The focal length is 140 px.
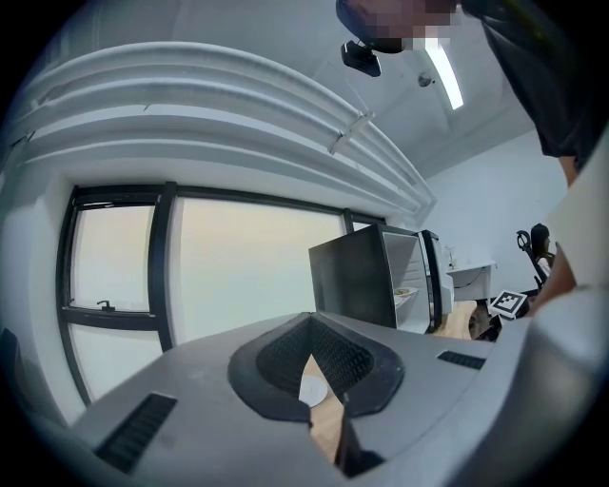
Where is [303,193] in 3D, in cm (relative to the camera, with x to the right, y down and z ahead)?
(-2.8, -42.5, 119.8)

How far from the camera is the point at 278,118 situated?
26.87 inches

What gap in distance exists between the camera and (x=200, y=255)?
2.666ft

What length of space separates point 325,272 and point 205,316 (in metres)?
0.813

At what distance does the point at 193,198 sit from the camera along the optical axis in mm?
856

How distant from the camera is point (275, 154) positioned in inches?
36.71

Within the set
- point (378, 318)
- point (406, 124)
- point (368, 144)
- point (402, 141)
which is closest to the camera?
point (378, 318)

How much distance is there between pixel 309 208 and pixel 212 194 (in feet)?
2.761

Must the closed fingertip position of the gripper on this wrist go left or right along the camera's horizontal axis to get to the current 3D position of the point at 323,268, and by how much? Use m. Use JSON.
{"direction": "right", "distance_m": 0.056}

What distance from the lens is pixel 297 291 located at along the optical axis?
3.589 feet

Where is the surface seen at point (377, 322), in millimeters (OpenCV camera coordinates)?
(196, 222, 344)

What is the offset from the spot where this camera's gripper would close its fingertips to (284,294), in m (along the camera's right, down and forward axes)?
(-0.168, 0.335, 0.929)

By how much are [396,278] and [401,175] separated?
1387 millimetres

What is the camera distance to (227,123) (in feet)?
2.100

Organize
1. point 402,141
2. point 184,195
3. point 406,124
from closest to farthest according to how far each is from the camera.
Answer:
point 184,195, point 406,124, point 402,141

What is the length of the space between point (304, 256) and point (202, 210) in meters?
0.872

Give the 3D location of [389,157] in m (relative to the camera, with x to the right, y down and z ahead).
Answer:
(0.767, -0.789, 1.103)

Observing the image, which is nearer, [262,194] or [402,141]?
[262,194]

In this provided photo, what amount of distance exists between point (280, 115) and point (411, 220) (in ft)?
8.761

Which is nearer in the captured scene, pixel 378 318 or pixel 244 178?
pixel 378 318

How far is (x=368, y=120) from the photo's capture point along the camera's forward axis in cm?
68.9

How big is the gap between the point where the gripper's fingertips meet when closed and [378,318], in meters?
0.336

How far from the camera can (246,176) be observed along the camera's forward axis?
2.871ft

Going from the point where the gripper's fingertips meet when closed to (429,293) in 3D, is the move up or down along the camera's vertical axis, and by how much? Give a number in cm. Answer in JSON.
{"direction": "down", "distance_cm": 18.1}

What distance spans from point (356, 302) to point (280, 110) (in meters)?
1.013

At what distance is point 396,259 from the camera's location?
0.654 meters

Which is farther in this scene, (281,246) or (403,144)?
(403,144)
